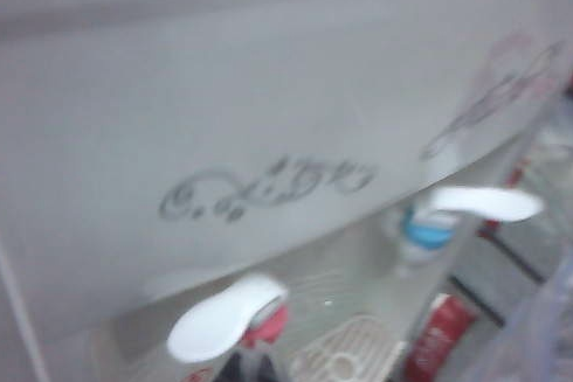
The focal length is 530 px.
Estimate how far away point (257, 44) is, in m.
0.128
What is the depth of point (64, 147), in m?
0.117
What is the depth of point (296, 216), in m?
0.188
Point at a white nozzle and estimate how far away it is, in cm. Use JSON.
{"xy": [215, 323], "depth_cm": 18.2}
